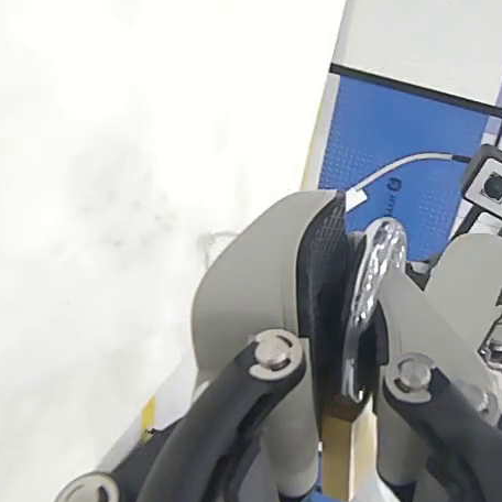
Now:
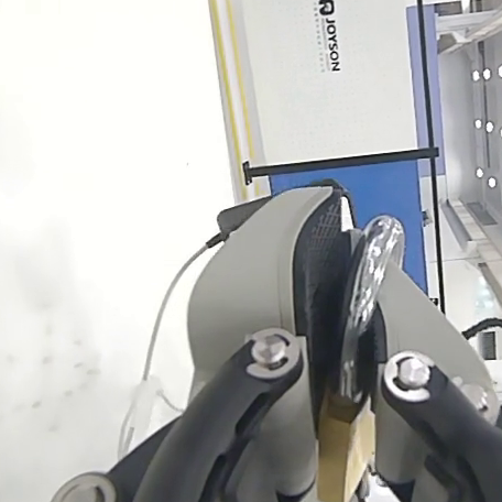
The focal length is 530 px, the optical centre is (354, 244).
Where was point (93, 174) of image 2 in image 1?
[225, 41]
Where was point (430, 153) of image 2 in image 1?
out of view
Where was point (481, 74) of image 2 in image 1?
out of view
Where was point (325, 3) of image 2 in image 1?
out of view
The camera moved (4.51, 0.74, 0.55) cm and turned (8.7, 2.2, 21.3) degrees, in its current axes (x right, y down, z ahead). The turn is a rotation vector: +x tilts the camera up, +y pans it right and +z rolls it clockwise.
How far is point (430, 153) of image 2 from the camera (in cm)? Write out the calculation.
In image 1: out of view, so can't triangulate
Estimated depth ≈ 303.5 cm
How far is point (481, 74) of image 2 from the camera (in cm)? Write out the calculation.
In image 1: out of view, so can't triangulate
Estimated depth ≈ 685.7 cm
